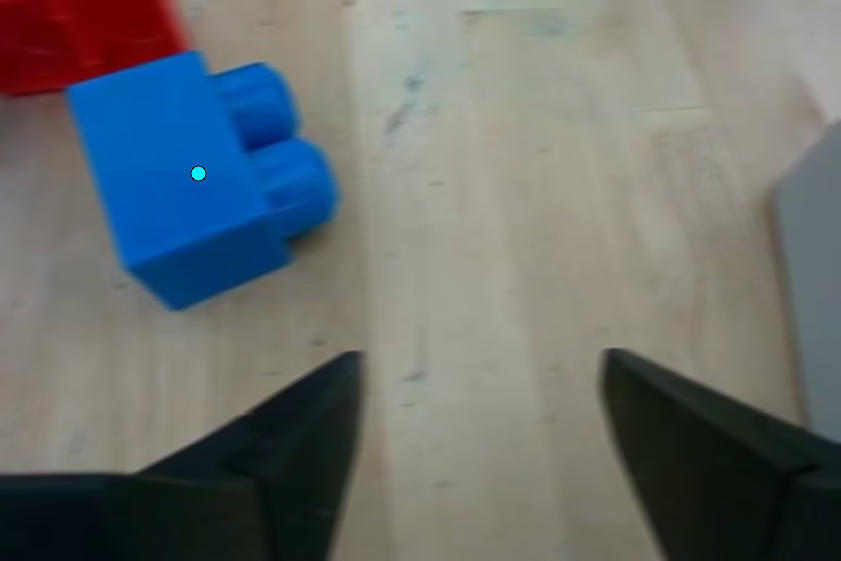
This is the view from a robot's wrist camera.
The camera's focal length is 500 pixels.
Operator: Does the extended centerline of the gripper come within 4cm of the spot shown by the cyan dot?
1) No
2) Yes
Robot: 1)
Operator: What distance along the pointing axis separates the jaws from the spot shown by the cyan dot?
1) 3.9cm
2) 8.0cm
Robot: 1)
